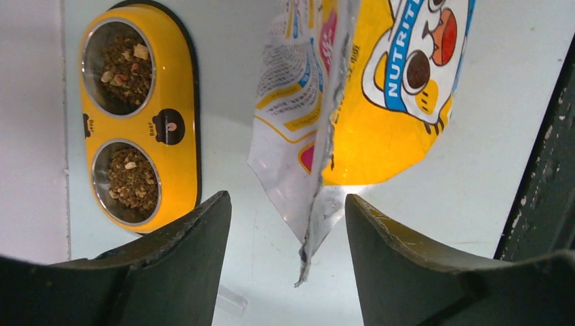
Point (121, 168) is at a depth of 46.7 centimeters.
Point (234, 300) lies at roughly 47.9 centimeters from the camera.
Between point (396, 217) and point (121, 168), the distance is 42.3 centimeters.
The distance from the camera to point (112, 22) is 40.8 centimeters.
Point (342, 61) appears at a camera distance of 9.9 centimeters.
